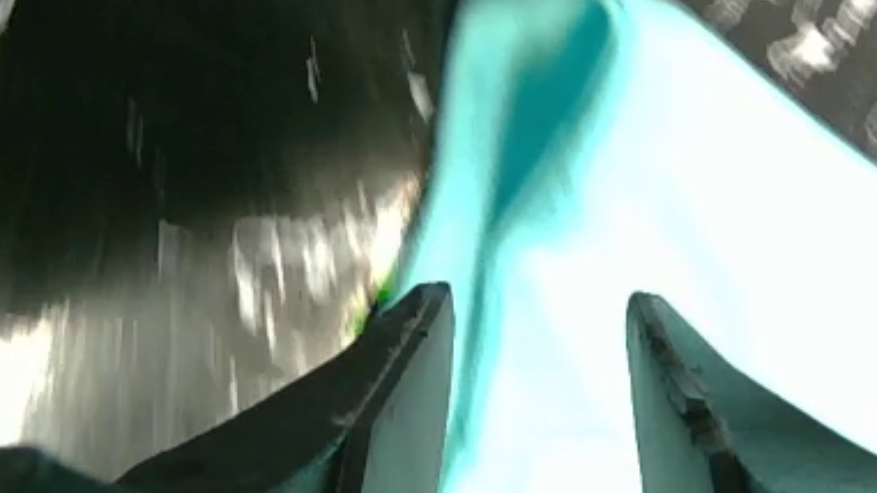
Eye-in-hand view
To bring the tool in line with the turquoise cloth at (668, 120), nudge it right.
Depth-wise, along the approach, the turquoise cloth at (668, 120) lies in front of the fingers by 0.061 metres.
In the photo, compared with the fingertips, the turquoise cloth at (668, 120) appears higher.
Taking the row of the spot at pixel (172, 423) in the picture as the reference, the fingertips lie above it.
